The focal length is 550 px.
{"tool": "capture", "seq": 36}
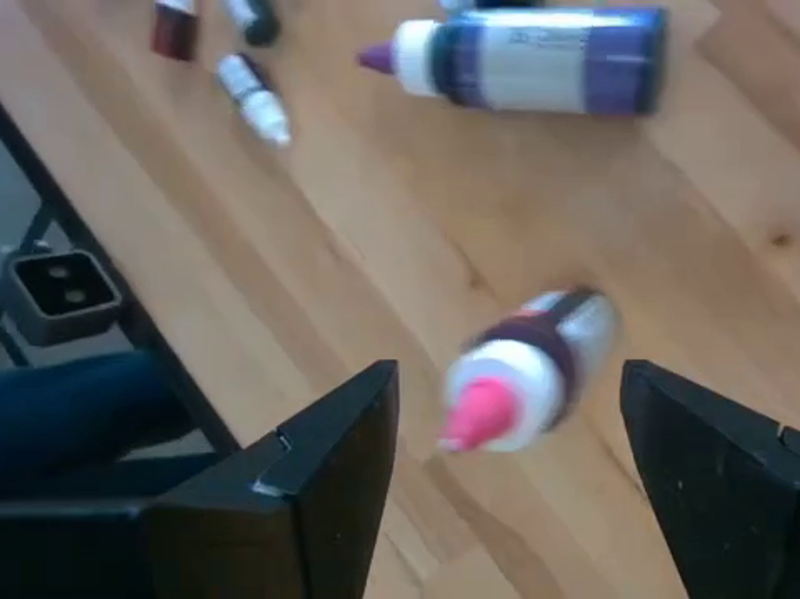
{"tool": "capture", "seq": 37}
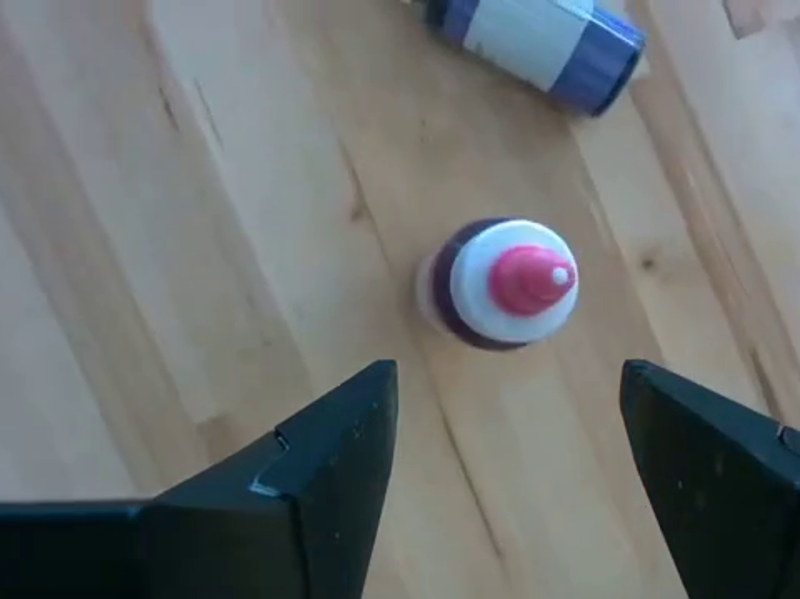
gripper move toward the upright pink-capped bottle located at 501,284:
0 cm left, 2 cm up, 1 cm forward
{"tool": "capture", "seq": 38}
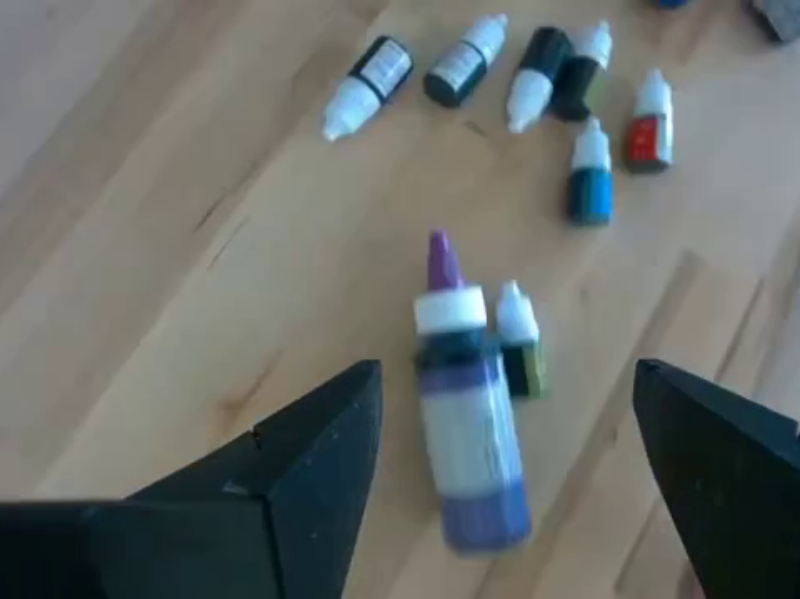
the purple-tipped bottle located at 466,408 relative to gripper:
1 cm left, 5 cm down, 8 cm forward
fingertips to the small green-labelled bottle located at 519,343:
12 cm
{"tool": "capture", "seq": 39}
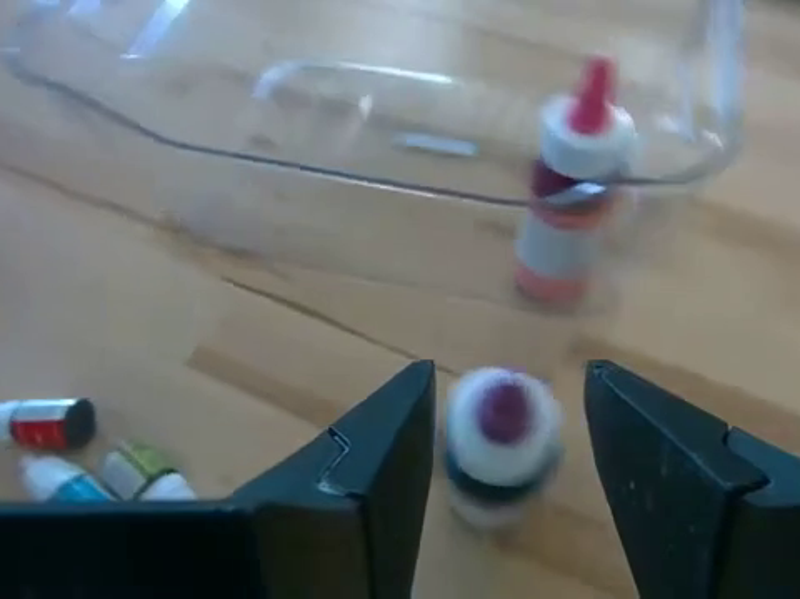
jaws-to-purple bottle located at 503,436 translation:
0 cm left, 2 cm down, 1 cm forward
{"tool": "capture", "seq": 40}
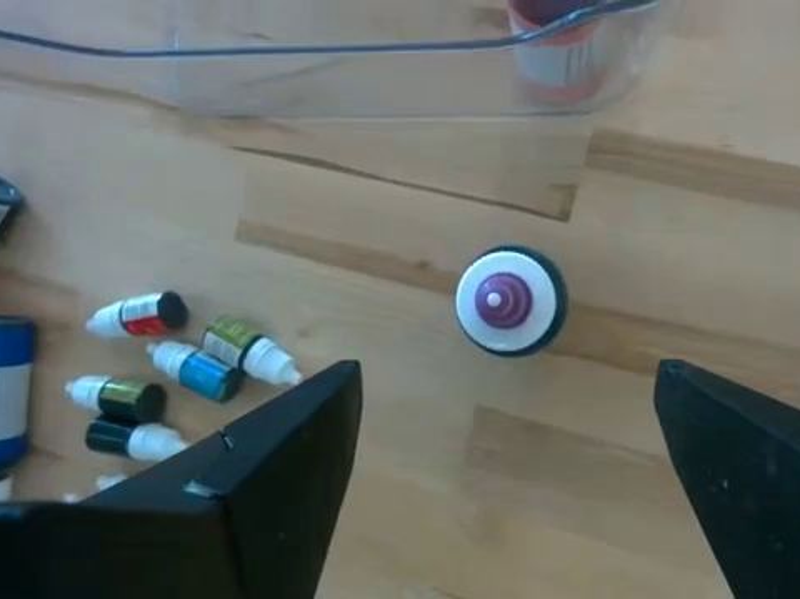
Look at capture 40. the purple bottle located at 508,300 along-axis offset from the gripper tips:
4 cm
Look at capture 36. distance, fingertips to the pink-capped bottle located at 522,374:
3 cm
